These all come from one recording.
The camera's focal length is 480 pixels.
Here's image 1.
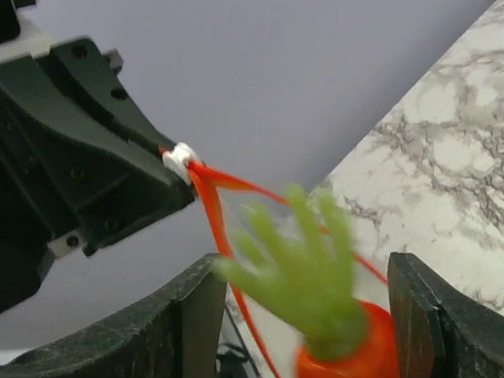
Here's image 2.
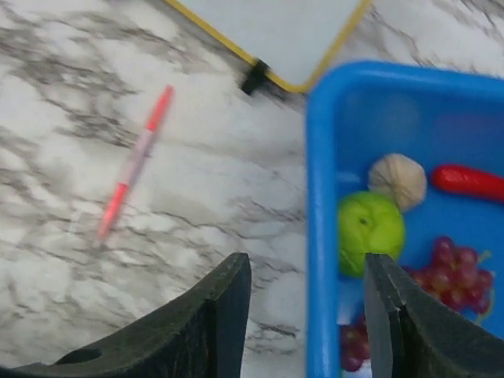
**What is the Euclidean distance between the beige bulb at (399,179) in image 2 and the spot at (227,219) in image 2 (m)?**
I'd say 0.14 m.

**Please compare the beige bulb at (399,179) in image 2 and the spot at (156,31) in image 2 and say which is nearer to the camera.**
The beige bulb at (399,179) in image 2 sits closer.

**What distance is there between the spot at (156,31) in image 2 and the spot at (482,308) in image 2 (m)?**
Around 0.36 m, point to point.

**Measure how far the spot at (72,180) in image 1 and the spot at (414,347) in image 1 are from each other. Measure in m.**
Around 0.19 m, point to point.

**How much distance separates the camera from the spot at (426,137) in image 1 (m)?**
About 0.62 m from the camera.

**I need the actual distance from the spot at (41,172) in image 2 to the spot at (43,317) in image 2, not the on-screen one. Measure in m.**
0.11 m or so.

